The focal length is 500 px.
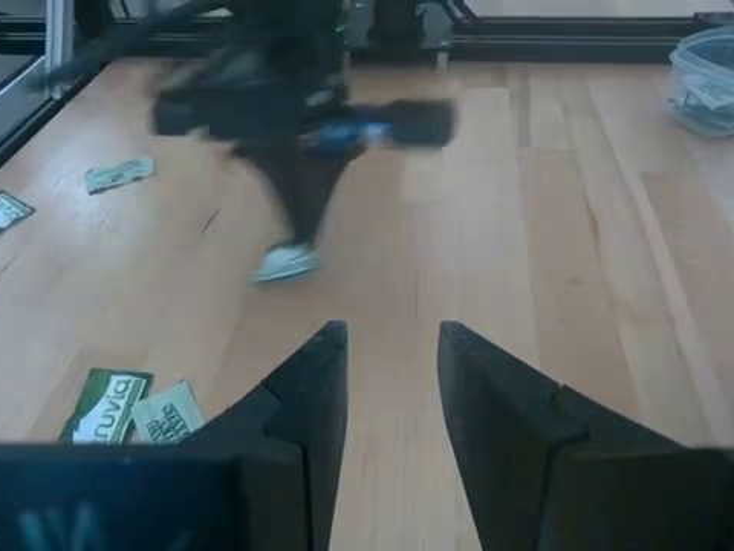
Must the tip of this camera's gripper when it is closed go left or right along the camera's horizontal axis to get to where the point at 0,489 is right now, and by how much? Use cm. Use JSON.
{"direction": "left", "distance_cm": 3.0}

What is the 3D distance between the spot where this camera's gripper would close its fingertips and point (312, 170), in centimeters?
20.3

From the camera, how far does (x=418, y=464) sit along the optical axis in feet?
0.83

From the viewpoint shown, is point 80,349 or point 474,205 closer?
point 80,349

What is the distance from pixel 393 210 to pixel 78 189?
27.7 centimetres

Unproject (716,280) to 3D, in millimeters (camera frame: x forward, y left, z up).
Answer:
(331, -226, -3)

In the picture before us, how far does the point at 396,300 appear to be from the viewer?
328mm

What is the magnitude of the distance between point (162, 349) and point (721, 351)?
33.3 cm

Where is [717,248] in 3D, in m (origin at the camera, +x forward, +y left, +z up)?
(0.350, -0.240, 0.018)

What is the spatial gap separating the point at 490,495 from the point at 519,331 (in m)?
0.24

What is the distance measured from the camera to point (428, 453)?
25.8 centimetres

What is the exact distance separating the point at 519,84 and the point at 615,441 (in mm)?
517

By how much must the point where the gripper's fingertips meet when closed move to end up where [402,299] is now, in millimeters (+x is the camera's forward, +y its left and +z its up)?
(219, -18, 3)

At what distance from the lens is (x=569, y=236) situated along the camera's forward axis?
14.30 inches

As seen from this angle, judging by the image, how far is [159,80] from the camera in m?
0.55

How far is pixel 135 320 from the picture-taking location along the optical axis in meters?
0.32

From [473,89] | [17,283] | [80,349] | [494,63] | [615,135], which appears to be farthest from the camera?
[494,63]

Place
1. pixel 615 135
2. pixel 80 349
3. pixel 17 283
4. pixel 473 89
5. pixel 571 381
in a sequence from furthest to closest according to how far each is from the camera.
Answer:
pixel 473 89 → pixel 615 135 → pixel 17 283 → pixel 80 349 → pixel 571 381

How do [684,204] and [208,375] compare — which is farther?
[684,204]

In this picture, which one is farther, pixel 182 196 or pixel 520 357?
pixel 182 196

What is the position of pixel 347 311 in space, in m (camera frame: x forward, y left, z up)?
(0.323, 0.013, -0.023)

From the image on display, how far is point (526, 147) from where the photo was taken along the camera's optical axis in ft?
1.45

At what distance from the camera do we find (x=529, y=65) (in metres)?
0.55

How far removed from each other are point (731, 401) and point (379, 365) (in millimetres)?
190

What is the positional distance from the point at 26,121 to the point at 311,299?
0.41m

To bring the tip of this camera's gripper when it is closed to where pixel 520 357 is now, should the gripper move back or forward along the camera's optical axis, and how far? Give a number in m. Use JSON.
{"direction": "forward", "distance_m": 0.187}

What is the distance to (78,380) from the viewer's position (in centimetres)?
29.0
